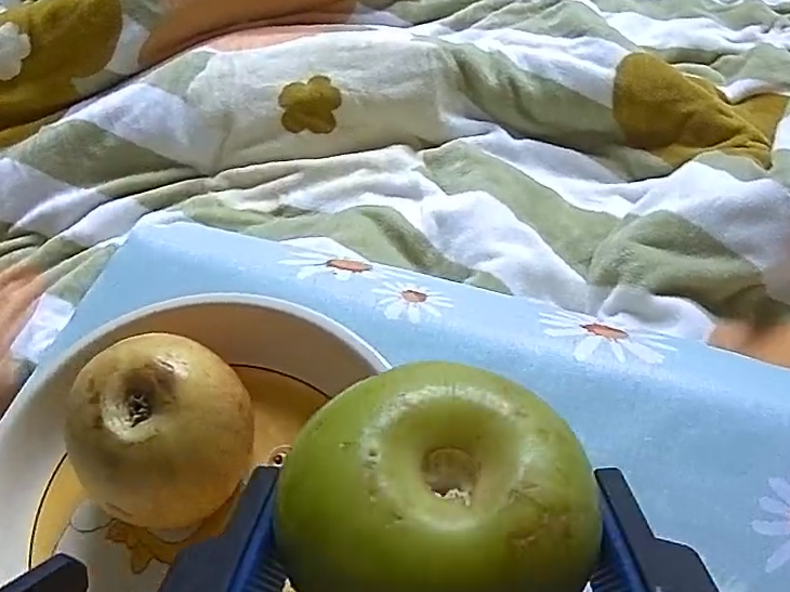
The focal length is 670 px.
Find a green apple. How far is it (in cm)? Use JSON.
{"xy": [439, 499], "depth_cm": 8.8}
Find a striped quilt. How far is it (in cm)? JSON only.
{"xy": [578, 89], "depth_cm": 59.4}
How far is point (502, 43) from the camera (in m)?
0.647
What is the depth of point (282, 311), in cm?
25.7
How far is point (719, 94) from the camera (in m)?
0.625
